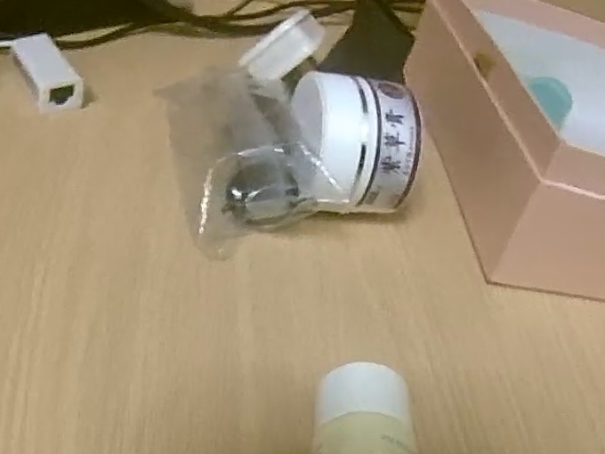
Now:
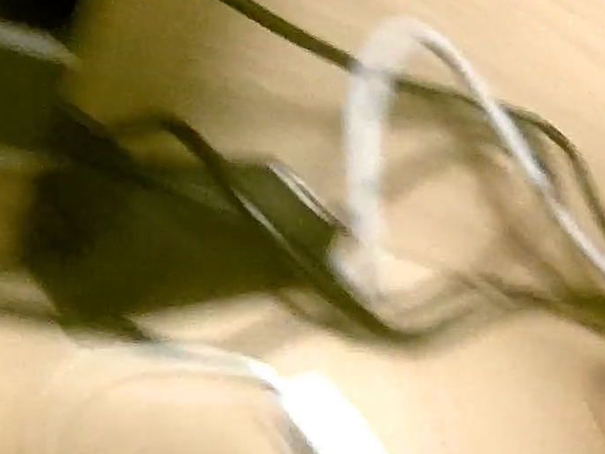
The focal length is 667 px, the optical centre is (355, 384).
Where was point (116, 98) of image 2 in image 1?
out of view
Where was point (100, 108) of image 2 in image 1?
out of view
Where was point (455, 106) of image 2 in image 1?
out of view
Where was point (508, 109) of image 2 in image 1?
out of view
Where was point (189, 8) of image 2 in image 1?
out of view
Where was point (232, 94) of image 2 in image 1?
out of view
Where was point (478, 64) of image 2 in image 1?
out of view
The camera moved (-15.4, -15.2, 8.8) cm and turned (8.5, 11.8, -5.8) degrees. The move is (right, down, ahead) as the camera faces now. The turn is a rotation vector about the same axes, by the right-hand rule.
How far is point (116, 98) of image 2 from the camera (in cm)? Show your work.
In image 1: out of view, so can't triangulate
Estimated depth: about 23.3 cm
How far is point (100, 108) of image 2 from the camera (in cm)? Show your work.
In image 1: out of view, so can't triangulate
Estimated depth: about 23.4 cm
